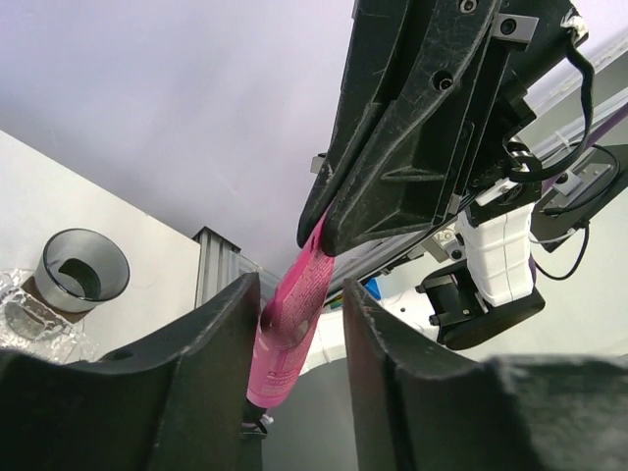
Query: What's the difference between how far pixel (37,305) is and how far pixel (226,386) is from the camera? (in cm) A rough figure will do. Leave out the unit.
Result: 25
Query: How far away from the viewer does pixel (322,116) sit? (in cm) A rough figure will do. Leave out the unit.
Result: 62
Query: Could you estimate how far pixel (329,427) is from the camera? (in cm) A rough figure will do. Leave out the unit.
Result: 71
Query: Please determine whether pixel (536,59) is closer to the camera than pixel (292,336). (yes/no)
Result: no
Query: How far away from the viewer does pixel (169,169) sit? (in cm) A rough figure will do. Leave out the unit.
Result: 64
